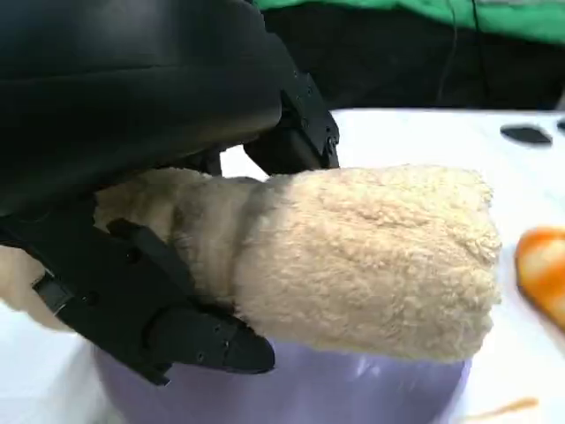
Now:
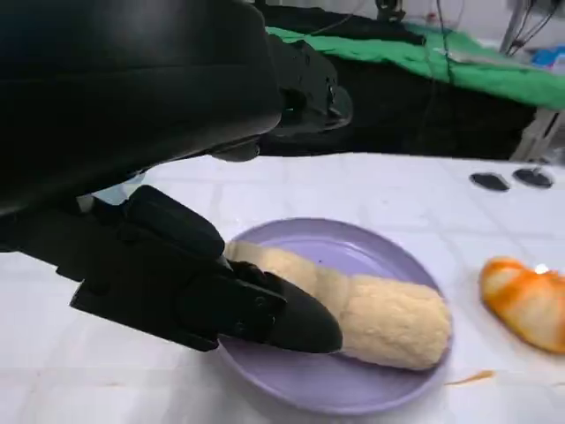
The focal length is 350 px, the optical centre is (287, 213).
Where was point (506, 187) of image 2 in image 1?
[548, 141]
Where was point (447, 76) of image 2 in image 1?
[472, 19]
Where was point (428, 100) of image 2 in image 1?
[449, 50]
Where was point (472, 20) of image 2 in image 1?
out of view
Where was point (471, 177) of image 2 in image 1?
[503, 131]
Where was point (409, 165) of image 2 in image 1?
[423, 120]
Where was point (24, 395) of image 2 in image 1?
out of view
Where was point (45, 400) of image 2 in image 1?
out of view
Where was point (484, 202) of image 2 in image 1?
[519, 160]
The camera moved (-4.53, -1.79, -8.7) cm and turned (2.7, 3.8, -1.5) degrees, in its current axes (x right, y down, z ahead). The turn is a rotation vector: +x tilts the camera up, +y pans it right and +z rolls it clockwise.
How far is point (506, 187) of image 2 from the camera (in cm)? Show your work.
Match in image 1: (548, 141)
Lens distortion: small
Without the rotation = (548, 141) rotated by (-2.7, -3.8, 1.5) degrees = (513, 167)
Disparity in y = 167 − 187 = -20 px
Pixels from centre = 167 − 213 = -46 px
Depth = (focal length × move down − pixels from centre × move ahead) / disparity = (350 × (-1.79) − (-46) × (-8.7)) / (-20) = (-626.5 − 400.2) / (-20) = -1026.7 / (-20) = 51.3 cm
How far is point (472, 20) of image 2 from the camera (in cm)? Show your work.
Match in image 1: out of view, so can't triangulate
Depth by eye ≈ 148.2 cm
